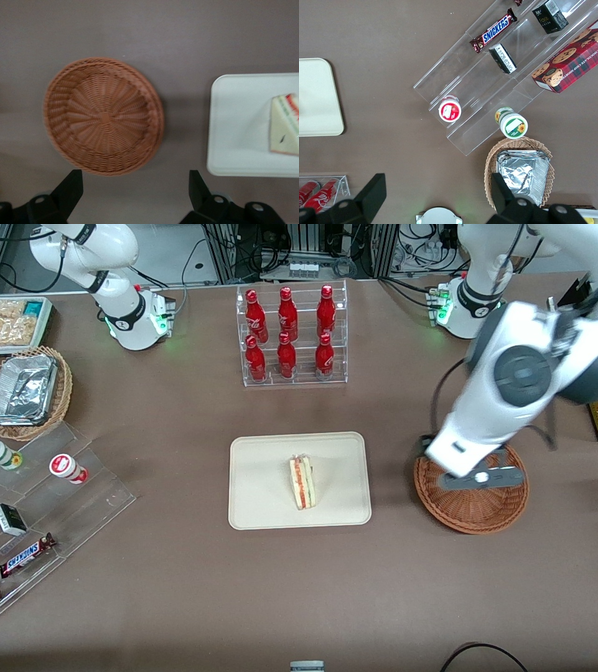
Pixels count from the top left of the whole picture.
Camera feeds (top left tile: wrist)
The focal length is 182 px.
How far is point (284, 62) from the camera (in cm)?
41.0
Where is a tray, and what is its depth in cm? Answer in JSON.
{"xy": [234, 140], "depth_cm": 46.5}
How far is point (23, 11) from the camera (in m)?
0.43
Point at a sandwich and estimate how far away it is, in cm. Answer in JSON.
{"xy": [285, 126], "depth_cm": 44.5}
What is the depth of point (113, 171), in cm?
46.6
